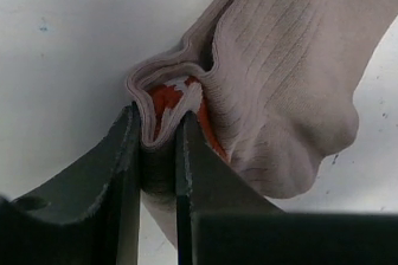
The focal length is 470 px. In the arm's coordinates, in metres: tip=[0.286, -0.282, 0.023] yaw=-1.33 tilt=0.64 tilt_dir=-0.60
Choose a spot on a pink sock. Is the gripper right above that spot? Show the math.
Pink sock: at (362, 14)
Going straight down, the gripper lands at: (163, 119)
Offset right in the picture ≈ 0.095 m
Offset up in the picture ≈ 0.017 m
Picture right, in the arm's axes = (cos(yaw), sin(yaw)) = (cos(-1.33), sin(-1.33)) = (0.238, -0.971)
Picture up, in the arm's axes = (-sin(yaw), cos(yaw)) = (0.971, 0.238)
Move = offset right · picture right + offset up · picture up = 0.095 · (0.238, -0.971) + 0.017 · (0.971, 0.238) = (0.039, -0.088) m
Goal = tip + move = (0.286, -0.282) + (0.039, -0.088) = (0.325, -0.370) m
Distance to move = √(0.039² + (-0.088)²) = 0.096 m
Lined up (within 0.02 m)? 0.096 ≥ 0.02, so no
